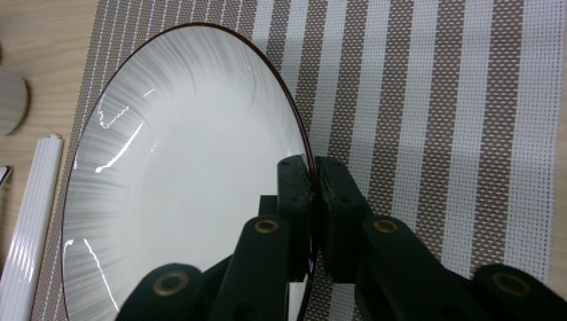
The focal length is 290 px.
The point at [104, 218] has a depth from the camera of 186mm.
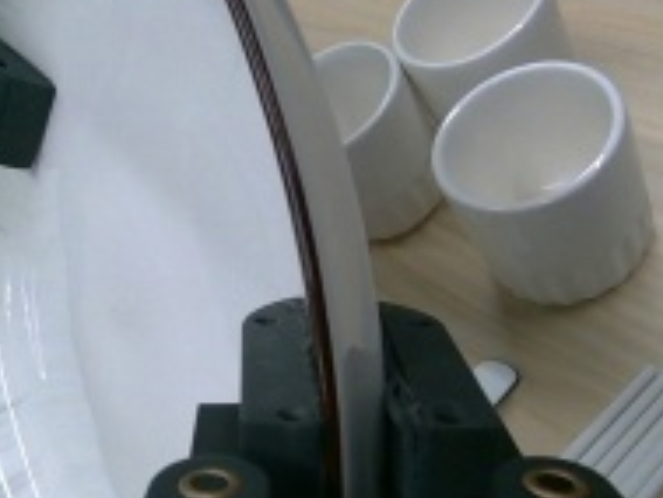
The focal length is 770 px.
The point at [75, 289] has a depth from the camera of 186mm.
